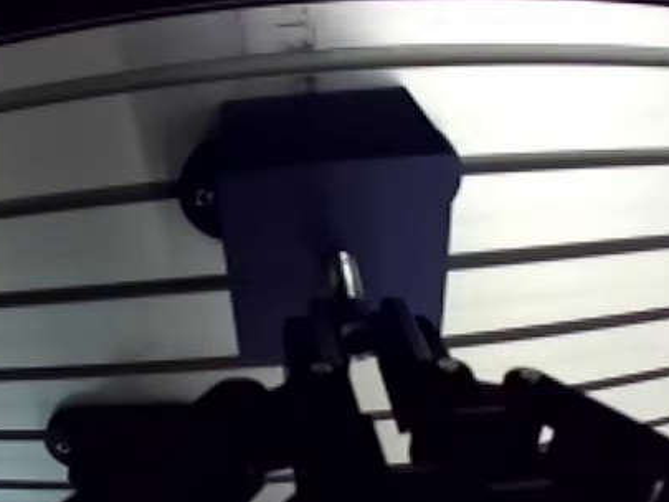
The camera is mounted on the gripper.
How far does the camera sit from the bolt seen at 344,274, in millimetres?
About 198 millimetres.
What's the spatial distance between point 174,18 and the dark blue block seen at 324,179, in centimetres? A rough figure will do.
Around 9 centimetres.
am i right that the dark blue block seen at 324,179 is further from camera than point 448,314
No
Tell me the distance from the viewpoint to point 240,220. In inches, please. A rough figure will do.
I'd estimate 8 inches.
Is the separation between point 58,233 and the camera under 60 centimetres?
Yes
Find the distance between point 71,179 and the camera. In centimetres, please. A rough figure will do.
Its depth is about 25 centimetres.
